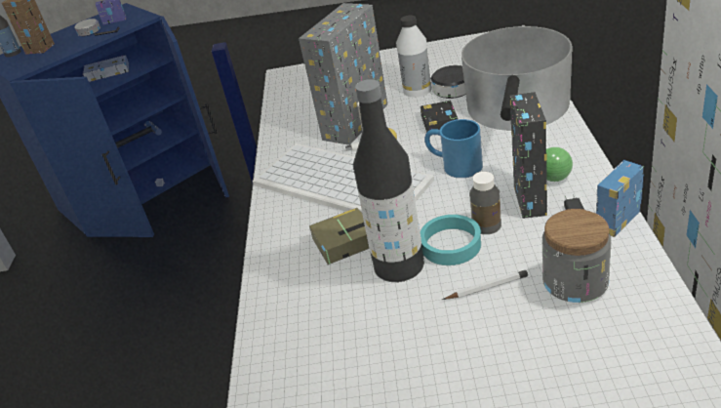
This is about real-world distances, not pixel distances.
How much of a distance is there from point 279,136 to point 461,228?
19.12 inches

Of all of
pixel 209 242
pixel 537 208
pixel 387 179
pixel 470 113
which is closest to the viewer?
pixel 387 179

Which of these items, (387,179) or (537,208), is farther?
(537,208)

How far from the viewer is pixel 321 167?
1.282 m

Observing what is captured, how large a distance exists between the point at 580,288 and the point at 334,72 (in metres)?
0.585

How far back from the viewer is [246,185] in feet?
9.580

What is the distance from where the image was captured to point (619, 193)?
0.993 m

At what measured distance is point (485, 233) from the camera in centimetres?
108.7

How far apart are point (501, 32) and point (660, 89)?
0.609 metres

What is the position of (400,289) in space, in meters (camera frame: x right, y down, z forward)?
(0.057, 0.122, 1.024)

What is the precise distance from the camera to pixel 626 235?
1.035 m

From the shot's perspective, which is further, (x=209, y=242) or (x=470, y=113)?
(x=209, y=242)

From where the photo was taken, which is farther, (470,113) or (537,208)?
(470,113)

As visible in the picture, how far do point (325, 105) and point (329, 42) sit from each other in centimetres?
13.6

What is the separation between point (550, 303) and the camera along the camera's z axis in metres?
0.956

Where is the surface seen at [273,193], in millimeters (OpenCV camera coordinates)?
(-153, -18, 1269)

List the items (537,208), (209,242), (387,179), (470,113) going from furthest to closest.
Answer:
1. (209,242)
2. (470,113)
3. (537,208)
4. (387,179)

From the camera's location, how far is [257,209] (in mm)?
1239

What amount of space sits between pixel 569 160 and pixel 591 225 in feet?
0.785

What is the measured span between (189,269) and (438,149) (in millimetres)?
1495

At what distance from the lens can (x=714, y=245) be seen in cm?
161.7

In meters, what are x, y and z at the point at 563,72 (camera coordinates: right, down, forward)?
(0.360, -0.233, 1.262)

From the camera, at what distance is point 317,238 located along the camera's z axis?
1100 millimetres
